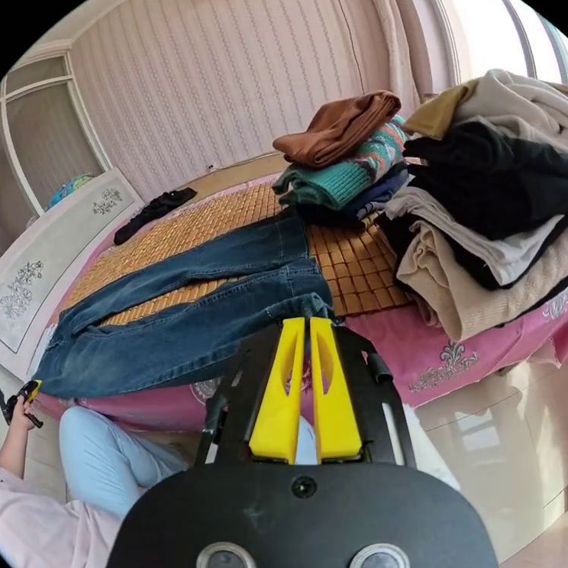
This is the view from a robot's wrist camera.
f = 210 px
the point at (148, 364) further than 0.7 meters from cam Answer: nope
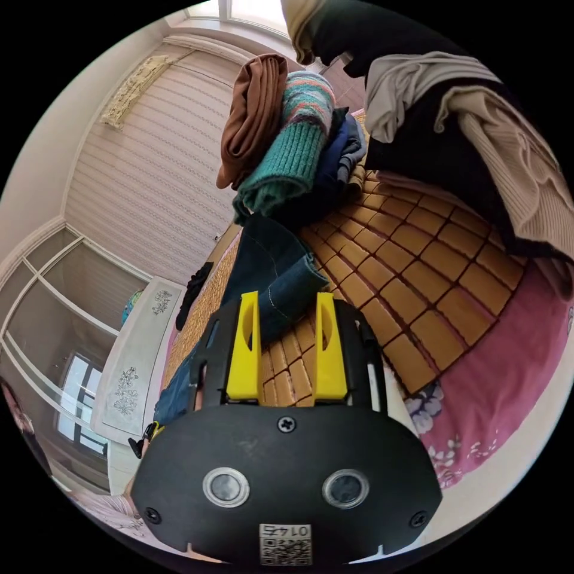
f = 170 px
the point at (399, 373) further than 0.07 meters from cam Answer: yep
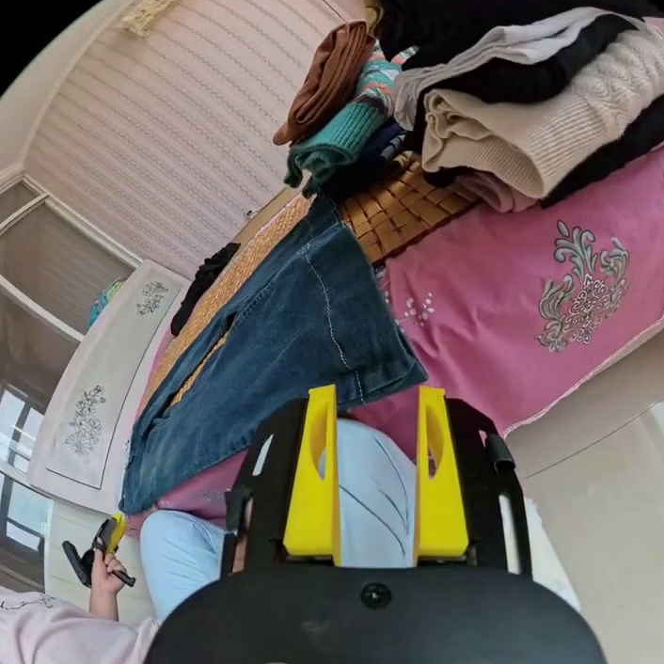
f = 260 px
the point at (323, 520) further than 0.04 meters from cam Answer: yep
